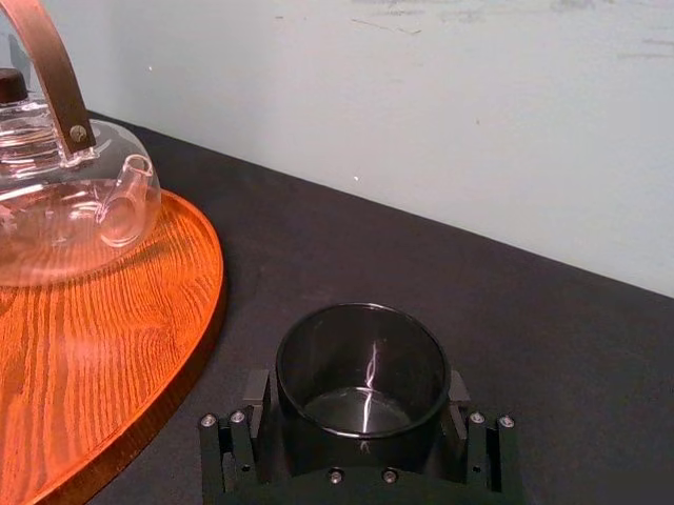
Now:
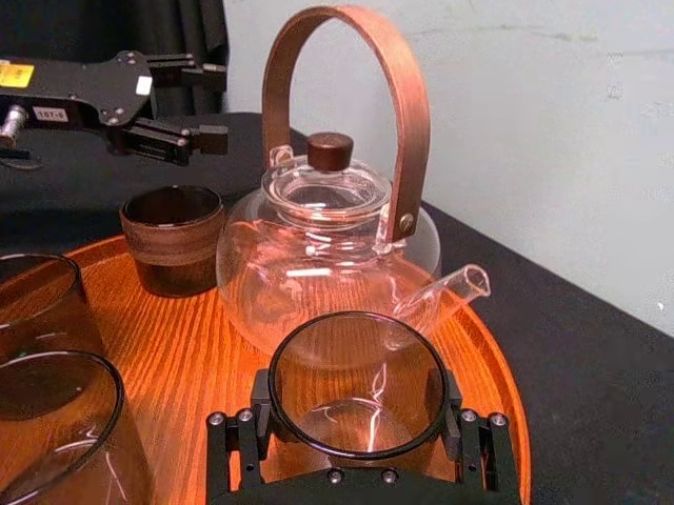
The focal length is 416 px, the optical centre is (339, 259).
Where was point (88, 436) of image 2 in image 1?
out of view
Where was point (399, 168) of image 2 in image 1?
[45, 83]
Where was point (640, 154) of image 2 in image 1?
[307, 60]
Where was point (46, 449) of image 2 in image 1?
out of view
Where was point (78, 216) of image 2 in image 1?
out of view
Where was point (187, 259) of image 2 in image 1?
out of view
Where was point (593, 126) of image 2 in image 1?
[274, 43]
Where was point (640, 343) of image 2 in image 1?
[340, 207]
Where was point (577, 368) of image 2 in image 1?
[288, 234]
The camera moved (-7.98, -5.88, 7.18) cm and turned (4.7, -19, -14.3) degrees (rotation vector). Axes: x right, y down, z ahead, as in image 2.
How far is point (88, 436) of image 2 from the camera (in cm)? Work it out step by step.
In image 1: out of view, so can't triangulate
Depth ~ 20.3 cm
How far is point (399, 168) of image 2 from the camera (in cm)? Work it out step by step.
In image 1: (45, 83)
Lens distortion: small
Without the rotation = (45, 83) rotated by (-4.7, 19, 14.3) degrees = (260, 102)
Parallax in x = 260 - 399 = -139 px
Pixels from centre = 260 - 339 = -79 px
Depth = (focal length * move right - pixels from centre * move ahead) / parallax = (416 * (-7.98) - (-79) * 7.18) / (-139) = (-3319.68 - (-567.22)) / (-139) = -2752.46 / (-139) = 19.8 cm
